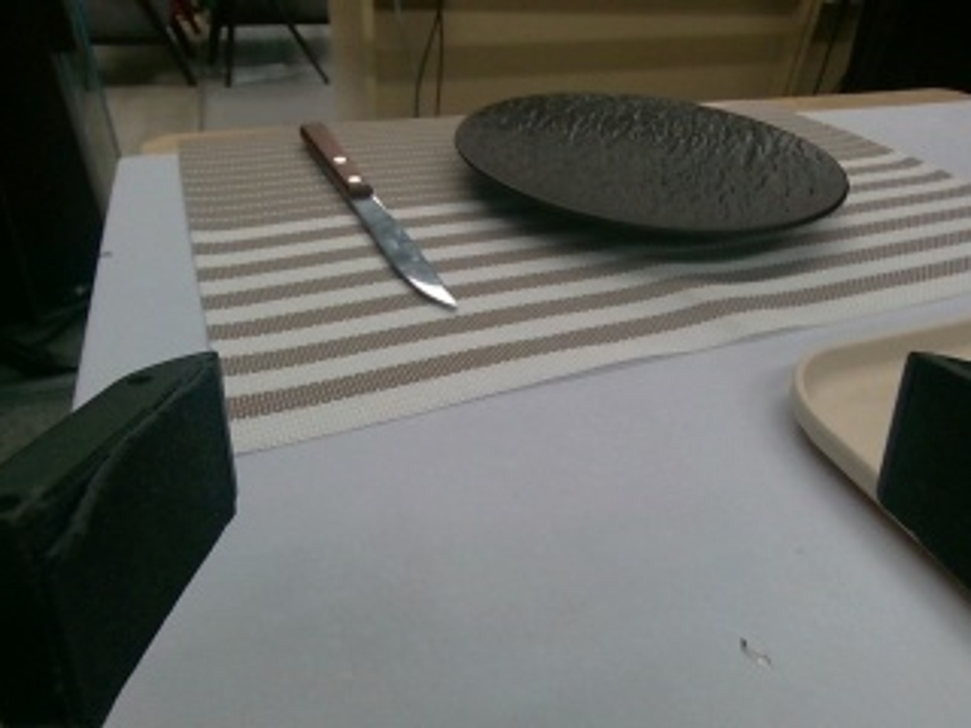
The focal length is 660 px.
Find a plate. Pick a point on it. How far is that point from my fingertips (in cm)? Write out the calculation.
Where the fingertips would meet: at (544, 376), depth ≈ 11.2 cm
Plate: at (650, 162), depth ≈ 38.3 cm
Ahead = object depth - fingertip depth = 38.3 - 11.2 = 27.1 cm
Right of the fingertips ≈ 8.6 cm
Down from the fingertips ≈ -12.0 cm
Distance = √(ahead² + right² + down²) = √(27.1² + 8.6² + (-12.0)²) = 30.9 cm
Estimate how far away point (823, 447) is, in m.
0.20
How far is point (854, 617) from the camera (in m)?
0.16
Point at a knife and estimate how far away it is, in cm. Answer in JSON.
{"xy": [377, 219], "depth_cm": 30.9}
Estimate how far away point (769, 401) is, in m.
0.22
